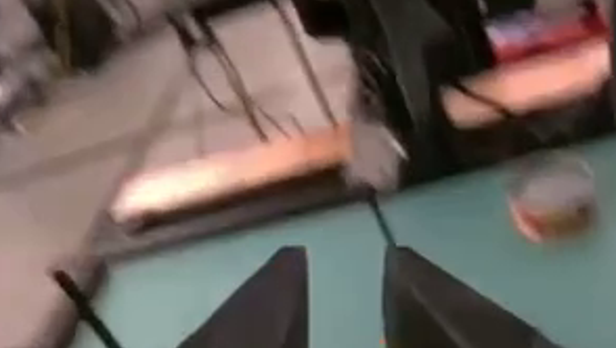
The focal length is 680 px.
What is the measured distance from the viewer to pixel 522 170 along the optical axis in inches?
22.22

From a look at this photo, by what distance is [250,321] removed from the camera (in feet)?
0.254

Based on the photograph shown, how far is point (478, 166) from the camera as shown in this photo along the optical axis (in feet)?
1.989

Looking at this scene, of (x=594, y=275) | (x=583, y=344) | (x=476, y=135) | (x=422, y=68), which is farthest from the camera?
(x=476, y=135)

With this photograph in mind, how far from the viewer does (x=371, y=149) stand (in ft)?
2.185

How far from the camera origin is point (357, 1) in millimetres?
284

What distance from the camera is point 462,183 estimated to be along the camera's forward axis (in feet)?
1.977

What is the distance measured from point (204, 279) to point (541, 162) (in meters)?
0.315

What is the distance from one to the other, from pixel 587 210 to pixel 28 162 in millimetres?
3556

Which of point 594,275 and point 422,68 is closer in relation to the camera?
point 422,68

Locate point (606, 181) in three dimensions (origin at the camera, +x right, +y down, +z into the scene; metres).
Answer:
(0.232, 0.005, 0.536)

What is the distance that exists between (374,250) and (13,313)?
89.21 inches

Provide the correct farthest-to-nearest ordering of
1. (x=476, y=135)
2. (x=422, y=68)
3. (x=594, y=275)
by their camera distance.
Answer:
1. (x=476, y=135)
2. (x=594, y=275)
3. (x=422, y=68)

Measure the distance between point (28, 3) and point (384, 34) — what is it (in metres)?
4.709

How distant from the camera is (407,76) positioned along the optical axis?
248mm

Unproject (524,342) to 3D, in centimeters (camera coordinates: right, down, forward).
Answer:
(2.3, 1.8, 7.3)

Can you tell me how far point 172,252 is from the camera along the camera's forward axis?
688 millimetres

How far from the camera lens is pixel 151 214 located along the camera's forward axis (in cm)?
75.5

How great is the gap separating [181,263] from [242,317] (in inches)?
23.88

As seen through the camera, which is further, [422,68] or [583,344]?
[583,344]

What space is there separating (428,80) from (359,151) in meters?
0.428

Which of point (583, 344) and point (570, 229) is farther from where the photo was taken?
point (570, 229)

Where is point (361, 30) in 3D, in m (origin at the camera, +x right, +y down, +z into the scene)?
(0.023, -0.062, 0.292)
